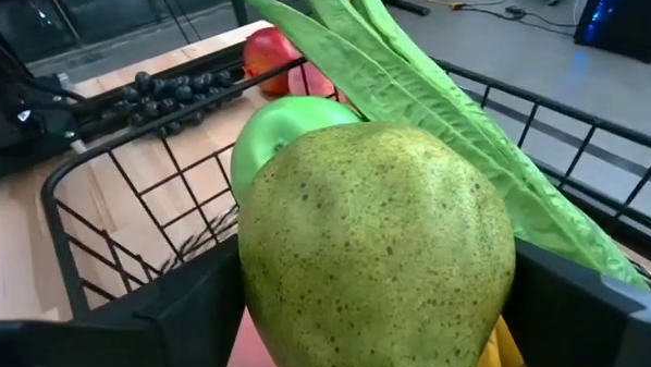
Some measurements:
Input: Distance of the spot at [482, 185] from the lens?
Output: 3.2 inches
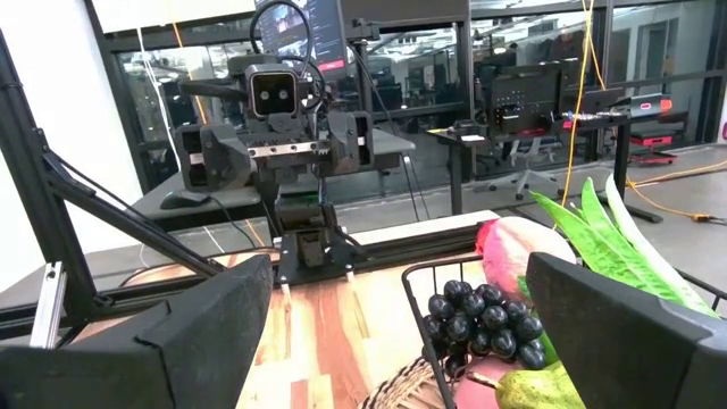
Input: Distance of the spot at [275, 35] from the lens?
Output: 47.3 inches
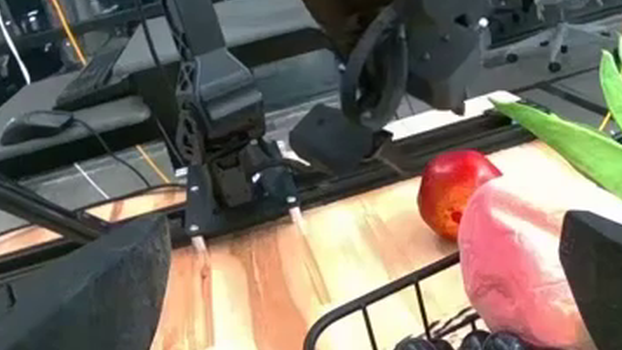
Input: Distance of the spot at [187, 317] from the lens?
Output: 19.3 inches
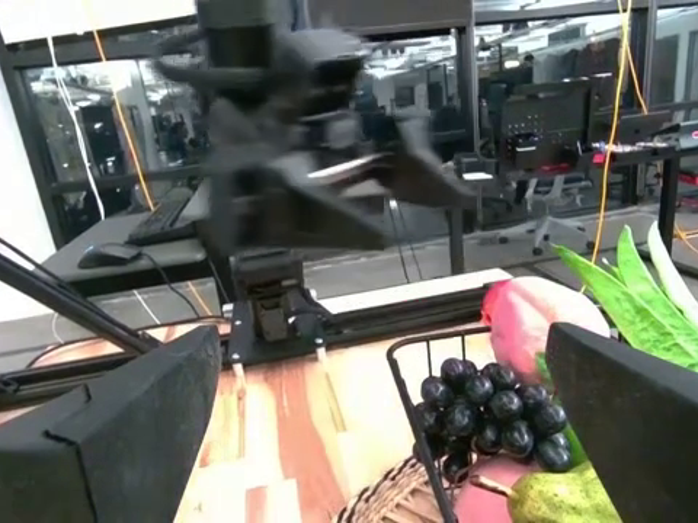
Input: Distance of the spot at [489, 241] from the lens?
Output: 138.4 inches
